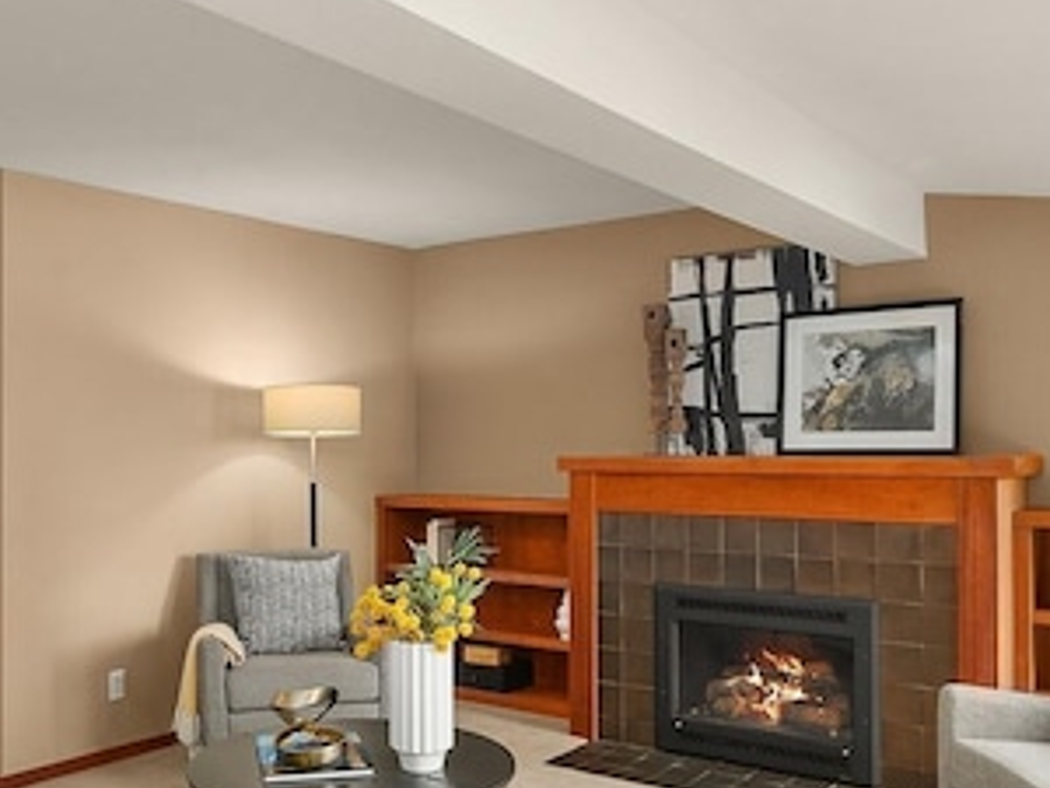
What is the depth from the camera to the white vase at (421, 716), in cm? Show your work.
Edge pixels: (415, 641), (419, 775)
True span across the view ≈ 34.6 cm
Span in pixels = √((419 − 415)² + (775 − 641)²) = 134 px
Focal length ≈ 1140 px
Distance from the camera = focal length × true span ÷ span in pixels = 1140 × 34.6 ÷ 134 = 294.4 cm
